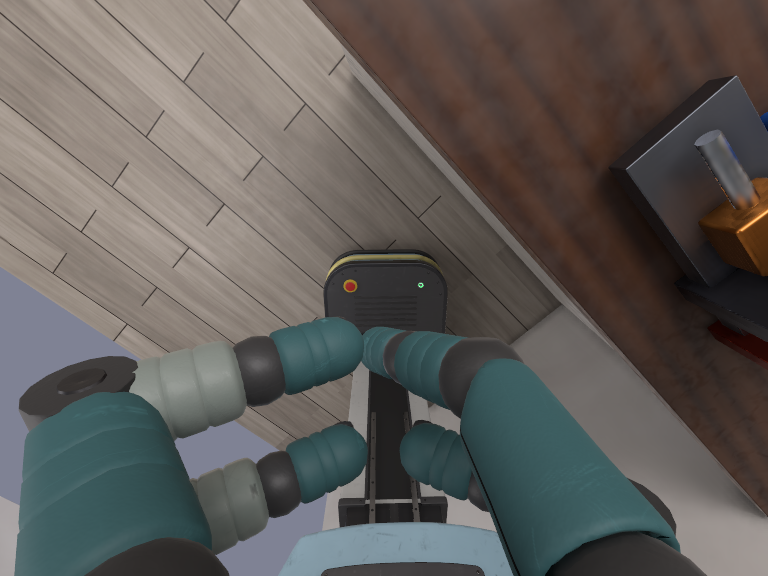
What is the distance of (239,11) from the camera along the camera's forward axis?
3.730ft

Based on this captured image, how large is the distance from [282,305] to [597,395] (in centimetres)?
120.8

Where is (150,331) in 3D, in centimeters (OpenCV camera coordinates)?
(-102.3, 19.1, 156.9)

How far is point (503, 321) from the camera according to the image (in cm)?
157.2

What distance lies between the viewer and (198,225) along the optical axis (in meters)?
1.39

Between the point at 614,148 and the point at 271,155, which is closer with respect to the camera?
the point at 614,148

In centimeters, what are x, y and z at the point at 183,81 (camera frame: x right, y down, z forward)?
(-67.7, -69.7, 120.8)

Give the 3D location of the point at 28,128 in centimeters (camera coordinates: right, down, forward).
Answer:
(-124.8, -56.0, 125.7)

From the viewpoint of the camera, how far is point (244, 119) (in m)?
1.25

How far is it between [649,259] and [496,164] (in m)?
0.26

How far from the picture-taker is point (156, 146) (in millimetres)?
1284

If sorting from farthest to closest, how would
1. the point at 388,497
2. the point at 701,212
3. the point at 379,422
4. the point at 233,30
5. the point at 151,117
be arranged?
the point at 151,117 → the point at 233,30 → the point at 379,422 → the point at 388,497 → the point at 701,212

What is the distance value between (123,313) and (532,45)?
1755mm

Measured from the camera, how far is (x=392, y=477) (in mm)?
752

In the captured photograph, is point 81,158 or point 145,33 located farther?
point 81,158

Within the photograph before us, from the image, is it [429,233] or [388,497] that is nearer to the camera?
[388,497]

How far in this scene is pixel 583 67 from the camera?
15.75 inches

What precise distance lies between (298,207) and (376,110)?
450 millimetres

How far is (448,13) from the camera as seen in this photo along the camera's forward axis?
1.245 ft

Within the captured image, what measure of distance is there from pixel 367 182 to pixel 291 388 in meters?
1.33

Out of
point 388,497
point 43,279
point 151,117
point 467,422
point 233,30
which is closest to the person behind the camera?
point 467,422

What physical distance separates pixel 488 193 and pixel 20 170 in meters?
1.72

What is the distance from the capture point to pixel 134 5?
1.13 meters
